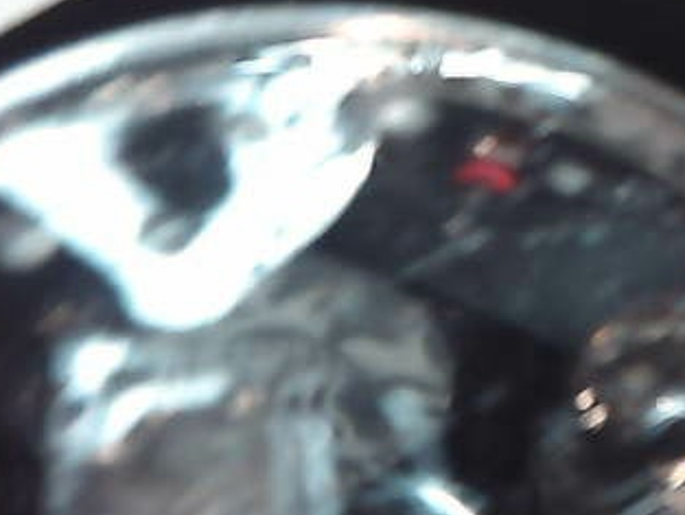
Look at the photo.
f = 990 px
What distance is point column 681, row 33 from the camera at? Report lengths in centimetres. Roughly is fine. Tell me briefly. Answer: Depth: 28 centimetres.
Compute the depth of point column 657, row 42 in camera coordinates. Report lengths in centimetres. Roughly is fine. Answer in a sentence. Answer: It's about 28 centimetres away.
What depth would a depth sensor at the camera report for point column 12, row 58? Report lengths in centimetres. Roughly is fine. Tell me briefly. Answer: Depth: 24 centimetres.
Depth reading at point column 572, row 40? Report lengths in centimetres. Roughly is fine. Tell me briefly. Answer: 27 centimetres or so.
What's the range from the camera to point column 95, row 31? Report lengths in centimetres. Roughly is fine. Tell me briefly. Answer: Around 25 centimetres.
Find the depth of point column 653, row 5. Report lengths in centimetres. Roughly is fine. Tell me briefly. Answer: Depth: 29 centimetres.
